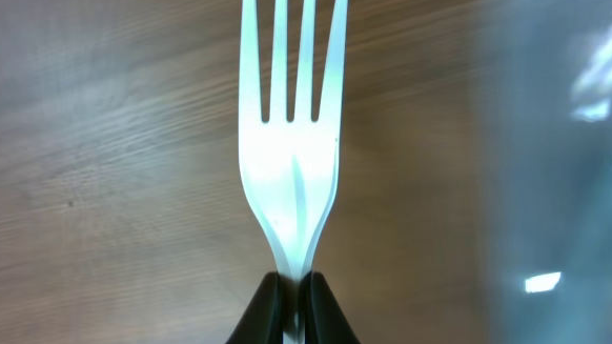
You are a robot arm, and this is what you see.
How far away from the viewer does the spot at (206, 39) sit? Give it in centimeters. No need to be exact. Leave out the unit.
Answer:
15
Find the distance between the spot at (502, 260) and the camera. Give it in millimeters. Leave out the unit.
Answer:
179
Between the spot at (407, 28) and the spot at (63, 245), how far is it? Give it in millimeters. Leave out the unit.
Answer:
198
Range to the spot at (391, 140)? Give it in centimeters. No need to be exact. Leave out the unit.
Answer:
16
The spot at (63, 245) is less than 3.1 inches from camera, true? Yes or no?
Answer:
no
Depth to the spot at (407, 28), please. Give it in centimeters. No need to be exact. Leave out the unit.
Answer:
15
